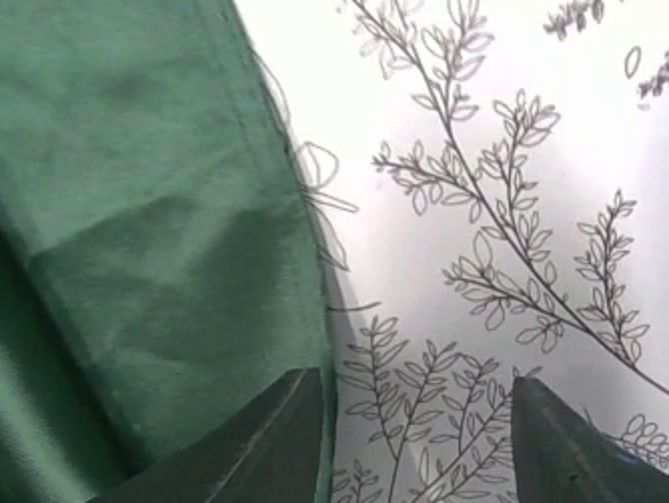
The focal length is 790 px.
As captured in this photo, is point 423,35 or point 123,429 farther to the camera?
point 123,429

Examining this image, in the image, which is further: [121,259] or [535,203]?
[121,259]

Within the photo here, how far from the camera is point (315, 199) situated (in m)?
0.16

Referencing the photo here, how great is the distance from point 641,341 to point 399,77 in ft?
0.23

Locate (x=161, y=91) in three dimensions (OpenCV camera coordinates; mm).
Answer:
(-33, -31, 159)

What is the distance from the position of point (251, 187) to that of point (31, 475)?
0.08 meters

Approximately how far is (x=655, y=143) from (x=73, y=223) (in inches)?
4.66

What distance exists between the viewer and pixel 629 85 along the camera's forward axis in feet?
0.45

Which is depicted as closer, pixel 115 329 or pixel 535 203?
pixel 535 203

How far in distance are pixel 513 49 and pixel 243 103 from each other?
0.05 m

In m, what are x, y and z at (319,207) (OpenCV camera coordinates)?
(-0.003, -0.009, 0.158)

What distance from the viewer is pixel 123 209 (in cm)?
16.8

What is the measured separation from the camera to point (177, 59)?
15.6cm

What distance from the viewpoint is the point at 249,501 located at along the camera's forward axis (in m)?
0.09

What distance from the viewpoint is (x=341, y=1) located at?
146 mm

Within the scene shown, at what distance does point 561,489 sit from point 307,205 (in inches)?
3.43

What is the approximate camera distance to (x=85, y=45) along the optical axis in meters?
0.16

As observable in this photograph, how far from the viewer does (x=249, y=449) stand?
102 mm

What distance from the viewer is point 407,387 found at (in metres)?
0.16

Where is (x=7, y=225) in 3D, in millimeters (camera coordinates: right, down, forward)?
(-69, -5, 175)

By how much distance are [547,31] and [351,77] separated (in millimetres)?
37
